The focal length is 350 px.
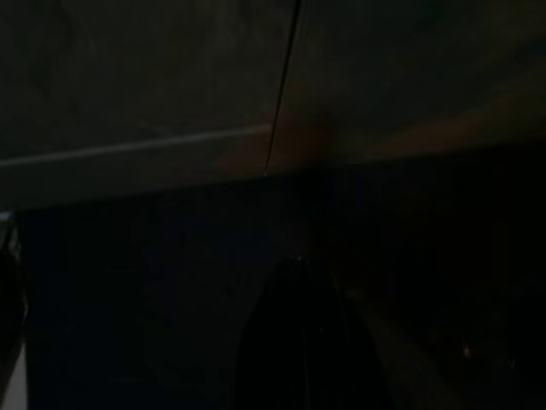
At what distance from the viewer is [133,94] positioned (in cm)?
25.3

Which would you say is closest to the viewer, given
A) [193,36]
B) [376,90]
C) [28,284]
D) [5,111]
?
[193,36]

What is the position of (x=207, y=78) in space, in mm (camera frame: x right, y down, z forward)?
(-48, -91, 247)

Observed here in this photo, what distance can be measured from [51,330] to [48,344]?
2.2 centimetres

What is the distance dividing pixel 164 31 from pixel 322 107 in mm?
180

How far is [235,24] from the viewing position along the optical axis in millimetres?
195

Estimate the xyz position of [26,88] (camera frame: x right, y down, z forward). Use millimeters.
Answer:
(-164, -77, 227)

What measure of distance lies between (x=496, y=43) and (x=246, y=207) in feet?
1.49

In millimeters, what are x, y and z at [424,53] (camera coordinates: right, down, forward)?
(113, -116, 262)

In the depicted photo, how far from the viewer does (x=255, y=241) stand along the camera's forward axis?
0.63 metres

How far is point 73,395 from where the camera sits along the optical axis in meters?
0.57

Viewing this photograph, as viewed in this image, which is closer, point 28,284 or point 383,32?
point 383,32

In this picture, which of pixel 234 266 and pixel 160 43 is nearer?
pixel 160 43

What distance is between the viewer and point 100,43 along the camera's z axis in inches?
7.61

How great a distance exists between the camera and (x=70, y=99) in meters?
0.25

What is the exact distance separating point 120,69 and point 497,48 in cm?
28.5

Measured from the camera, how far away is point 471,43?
260 millimetres

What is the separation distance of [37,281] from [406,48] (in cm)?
65.1

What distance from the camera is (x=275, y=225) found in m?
0.64

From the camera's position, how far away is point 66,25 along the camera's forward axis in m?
0.18

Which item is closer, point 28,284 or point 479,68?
point 479,68

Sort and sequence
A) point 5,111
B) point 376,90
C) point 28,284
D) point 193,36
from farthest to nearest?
point 28,284 → point 376,90 → point 5,111 → point 193,36

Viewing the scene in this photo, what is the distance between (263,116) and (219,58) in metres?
0.11
